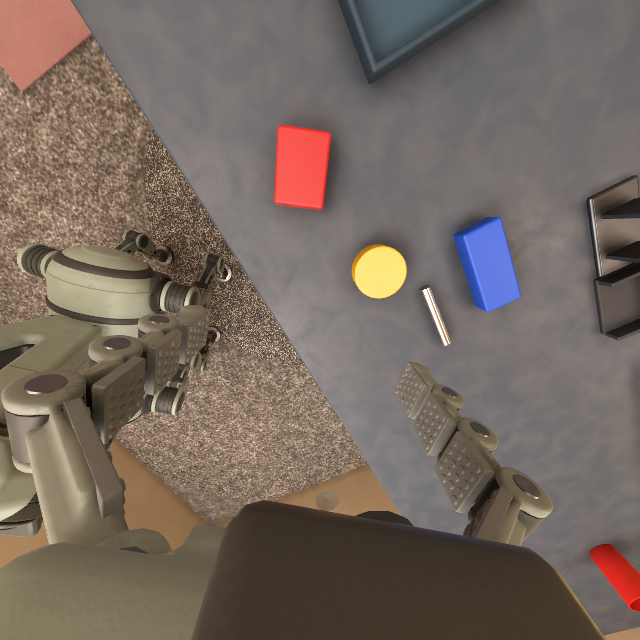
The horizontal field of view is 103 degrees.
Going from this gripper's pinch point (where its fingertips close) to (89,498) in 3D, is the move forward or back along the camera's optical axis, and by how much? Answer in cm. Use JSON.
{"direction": "back", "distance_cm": 9.9}

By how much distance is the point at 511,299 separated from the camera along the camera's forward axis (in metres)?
0.35

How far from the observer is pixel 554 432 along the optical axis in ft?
1.56

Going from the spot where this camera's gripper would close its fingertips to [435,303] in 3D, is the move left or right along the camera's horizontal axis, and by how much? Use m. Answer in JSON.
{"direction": "right", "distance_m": 0.175}

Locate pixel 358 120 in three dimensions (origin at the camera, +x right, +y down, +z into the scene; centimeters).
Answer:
(4.6, -23.7, 29.9)

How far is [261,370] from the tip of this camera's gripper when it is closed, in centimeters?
135.3

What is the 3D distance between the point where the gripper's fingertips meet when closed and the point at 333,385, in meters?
0.30

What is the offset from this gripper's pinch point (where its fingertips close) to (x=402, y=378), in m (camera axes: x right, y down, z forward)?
(0.056, 0.016, 0.002)

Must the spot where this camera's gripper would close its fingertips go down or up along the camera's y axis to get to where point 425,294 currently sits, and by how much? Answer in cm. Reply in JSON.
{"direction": "up", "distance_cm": 5.6}

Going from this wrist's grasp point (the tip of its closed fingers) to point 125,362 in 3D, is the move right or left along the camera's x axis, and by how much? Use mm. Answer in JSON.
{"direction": "left", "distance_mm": 57}

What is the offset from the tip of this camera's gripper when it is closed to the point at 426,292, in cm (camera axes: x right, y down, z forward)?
(15.9, -5.8, 21.1)

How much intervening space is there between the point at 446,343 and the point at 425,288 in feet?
0.32

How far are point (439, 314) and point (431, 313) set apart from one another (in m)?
0.01

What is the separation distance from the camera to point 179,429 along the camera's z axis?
1576mm

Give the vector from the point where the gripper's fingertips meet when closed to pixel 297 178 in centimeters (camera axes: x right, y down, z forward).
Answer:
(-2.0, -18.4, 14.5)

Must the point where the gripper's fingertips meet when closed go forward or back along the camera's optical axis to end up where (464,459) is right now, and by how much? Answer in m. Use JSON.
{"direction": "back", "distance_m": 0.056}

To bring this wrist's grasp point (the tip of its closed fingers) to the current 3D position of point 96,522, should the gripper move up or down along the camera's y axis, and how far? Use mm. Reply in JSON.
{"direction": "down", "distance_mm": 20}

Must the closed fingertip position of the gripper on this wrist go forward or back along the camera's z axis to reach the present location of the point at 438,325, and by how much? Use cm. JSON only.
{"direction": "forward", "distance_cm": 23.0}

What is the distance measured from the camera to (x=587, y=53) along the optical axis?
28.1 cm
